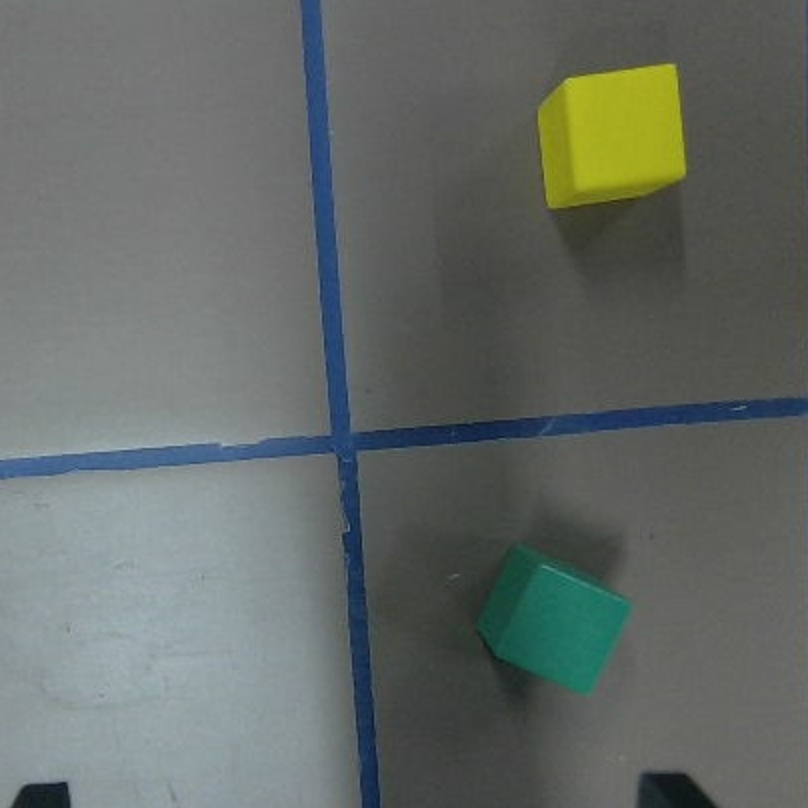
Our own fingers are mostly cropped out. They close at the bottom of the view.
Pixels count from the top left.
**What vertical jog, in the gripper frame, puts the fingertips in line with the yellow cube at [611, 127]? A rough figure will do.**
The gripper's vertical error to the yellow cube at [611, 127], expressed in its own frame, is 18 centimeters up.

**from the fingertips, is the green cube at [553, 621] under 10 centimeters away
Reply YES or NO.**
NO

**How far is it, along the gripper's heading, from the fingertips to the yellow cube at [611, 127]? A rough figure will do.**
The along-axis distance from the fingertips to the yellow cube at [611, 127] works out to 27 centimeters.

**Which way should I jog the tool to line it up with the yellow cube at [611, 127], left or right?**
With the gripper as reference, the yellow cube at [611, 127] sits to the right.

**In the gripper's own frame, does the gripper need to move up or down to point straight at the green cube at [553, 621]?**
For pointing at the green cube at [553, 621], the required vertical shift in the gripper's own frame is down.

